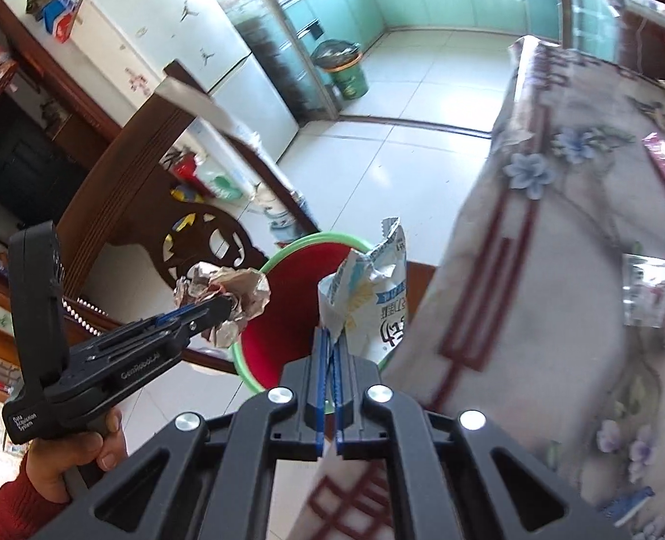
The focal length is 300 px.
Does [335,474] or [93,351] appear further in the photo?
[335,474]

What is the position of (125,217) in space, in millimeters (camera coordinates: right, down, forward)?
(-310, -75, 366)

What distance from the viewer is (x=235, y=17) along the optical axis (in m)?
1.144

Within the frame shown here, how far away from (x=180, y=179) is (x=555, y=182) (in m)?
1.903

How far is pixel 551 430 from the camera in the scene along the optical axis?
0.163 m

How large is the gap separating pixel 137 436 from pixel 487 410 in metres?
1.797

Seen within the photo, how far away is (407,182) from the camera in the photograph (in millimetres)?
1257

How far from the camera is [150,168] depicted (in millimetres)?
370

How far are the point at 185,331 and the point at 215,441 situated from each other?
116 mm

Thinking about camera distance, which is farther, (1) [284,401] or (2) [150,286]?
(2) [150,286]

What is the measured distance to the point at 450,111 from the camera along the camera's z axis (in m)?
1.348

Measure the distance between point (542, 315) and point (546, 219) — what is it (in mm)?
98

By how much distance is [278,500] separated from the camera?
862 millimetres

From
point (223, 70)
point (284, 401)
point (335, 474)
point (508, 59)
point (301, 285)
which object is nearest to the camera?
point (284, 401)

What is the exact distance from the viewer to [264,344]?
1.502ft

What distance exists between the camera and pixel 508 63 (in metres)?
1.354

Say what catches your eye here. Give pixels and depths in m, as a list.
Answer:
- white-and-blue snack bag [371,290]: 0.123 m
- bench [550,324]: 0.200 m

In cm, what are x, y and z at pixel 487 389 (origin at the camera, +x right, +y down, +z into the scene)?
(12.3, 9.6, 20.2)
